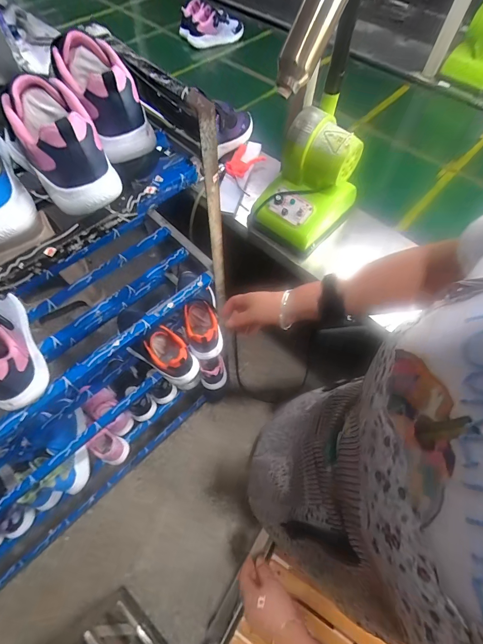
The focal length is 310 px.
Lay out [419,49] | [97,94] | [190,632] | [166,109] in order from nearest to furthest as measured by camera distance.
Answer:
1. [97,94]
2. [166,109]
3. [190,632]
4. [419,49]

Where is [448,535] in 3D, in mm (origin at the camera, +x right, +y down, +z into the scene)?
(114, 118, 173)

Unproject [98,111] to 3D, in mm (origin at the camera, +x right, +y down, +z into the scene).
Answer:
(-158, -233, 346)

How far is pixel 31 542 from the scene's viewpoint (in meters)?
1.028

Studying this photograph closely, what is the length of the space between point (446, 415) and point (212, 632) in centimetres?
113.8

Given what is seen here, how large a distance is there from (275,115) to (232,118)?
0.917 ft

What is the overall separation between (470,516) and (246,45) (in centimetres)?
152.0

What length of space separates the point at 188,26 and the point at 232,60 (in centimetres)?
24.0

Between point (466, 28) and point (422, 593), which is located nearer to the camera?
point (422, 593)

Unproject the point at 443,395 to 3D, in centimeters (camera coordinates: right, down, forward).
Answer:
(13.3, 4.9, 20.7)

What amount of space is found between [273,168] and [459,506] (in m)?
0.922

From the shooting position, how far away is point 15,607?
1.003 m

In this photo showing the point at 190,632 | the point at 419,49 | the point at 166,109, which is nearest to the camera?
the point at 166,109

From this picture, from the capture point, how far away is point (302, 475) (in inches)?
18.25

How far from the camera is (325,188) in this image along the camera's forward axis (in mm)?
744

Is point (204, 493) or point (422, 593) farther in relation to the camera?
point (204, 493)

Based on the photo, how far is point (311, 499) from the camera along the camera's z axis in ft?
1.400

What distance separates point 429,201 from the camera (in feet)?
3.286

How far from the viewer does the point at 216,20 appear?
122.6cm

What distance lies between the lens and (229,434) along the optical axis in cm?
126.0

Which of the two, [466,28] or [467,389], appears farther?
[466,28]

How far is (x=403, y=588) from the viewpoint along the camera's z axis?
182mm

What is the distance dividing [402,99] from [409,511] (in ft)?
4.804
